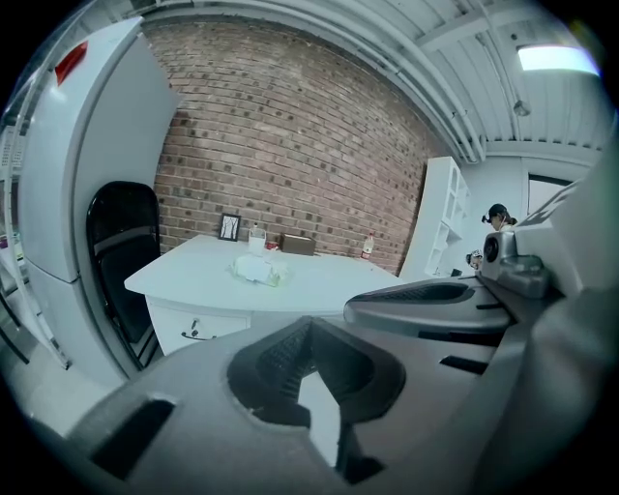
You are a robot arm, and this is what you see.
* **distance from camera to pixel (259, 315):** 323 millimeters
* **pixel (265, 307) or pixel (288, 134) nearer camera:** Pixel (265, 307)
* **pixel (256, 173) camera range:** 759 millimeters
